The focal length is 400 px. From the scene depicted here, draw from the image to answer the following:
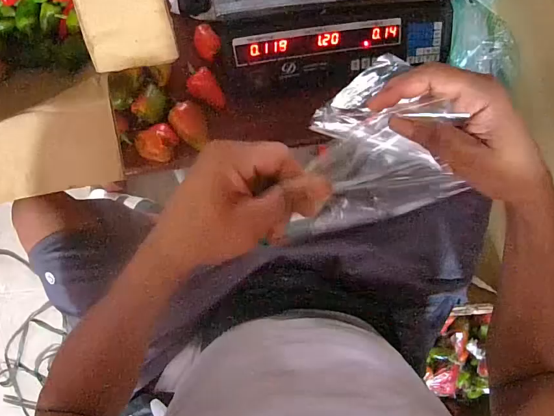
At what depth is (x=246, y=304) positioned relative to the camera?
48.0 centimetres

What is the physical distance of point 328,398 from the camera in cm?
29.3

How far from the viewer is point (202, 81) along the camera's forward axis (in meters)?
0.54

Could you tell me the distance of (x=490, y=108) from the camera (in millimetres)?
225

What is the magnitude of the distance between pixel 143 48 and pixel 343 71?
33.0cm

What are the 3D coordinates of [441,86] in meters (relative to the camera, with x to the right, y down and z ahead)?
(0.108, -0.074, 0.233)

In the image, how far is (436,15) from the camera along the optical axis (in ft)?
1.65

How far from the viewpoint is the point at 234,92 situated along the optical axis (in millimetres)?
544

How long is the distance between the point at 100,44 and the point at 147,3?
61mm

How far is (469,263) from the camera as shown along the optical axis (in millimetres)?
496

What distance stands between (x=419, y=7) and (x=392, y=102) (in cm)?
34.3

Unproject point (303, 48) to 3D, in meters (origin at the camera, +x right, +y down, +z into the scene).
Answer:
(0.040, -0.215, 0.514)

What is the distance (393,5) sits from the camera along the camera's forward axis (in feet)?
1.59

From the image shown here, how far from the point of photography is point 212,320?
1.572ft

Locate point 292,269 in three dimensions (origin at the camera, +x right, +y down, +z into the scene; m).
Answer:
(0.020, 0.075, 0.483)

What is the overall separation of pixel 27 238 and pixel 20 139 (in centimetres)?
23.1
